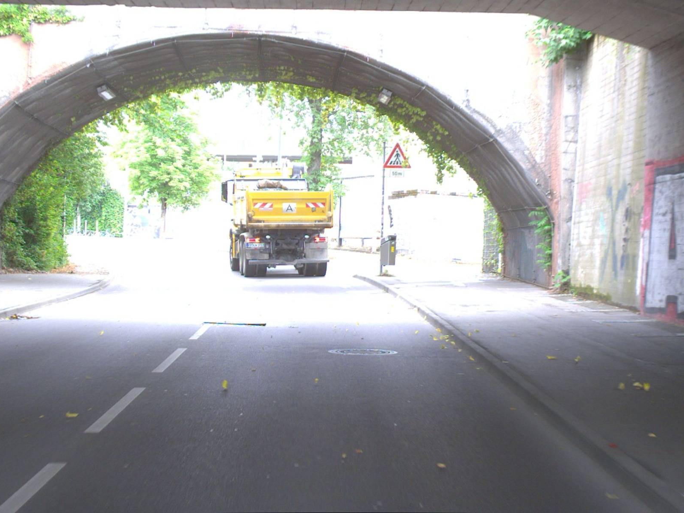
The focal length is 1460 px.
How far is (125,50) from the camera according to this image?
31991 mm

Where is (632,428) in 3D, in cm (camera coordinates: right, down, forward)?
(212, 125, 1073)

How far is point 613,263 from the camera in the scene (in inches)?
1107

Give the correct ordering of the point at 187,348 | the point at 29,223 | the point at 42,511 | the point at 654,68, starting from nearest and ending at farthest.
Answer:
the point at 42,511, the point at 187,348, the point at 654,68, the point at 29,223

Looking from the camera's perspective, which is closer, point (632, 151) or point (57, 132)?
point (632, 151)

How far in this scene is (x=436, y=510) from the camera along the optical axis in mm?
8115

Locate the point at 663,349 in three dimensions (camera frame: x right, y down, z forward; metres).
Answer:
(3.93, 1.13, 17.91)

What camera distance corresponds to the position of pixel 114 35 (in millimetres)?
32007

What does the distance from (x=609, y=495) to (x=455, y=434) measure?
8.38 feet

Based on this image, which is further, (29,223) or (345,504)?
(29,223)

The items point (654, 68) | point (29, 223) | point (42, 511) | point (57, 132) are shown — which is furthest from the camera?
point (29, 223)

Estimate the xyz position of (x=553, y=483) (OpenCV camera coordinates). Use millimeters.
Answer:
(1291, 1379, 8964)

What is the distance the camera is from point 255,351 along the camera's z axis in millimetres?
18037

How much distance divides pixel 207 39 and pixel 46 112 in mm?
4509

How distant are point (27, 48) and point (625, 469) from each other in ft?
82.2

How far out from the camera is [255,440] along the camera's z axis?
10538mm

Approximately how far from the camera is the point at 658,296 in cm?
2355

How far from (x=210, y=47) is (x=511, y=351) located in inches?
711

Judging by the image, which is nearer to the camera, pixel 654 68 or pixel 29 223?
pixel 654 68

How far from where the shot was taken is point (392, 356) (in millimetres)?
17712

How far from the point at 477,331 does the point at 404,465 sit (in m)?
10.9

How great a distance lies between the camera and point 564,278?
106 feet

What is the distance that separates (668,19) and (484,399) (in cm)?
951
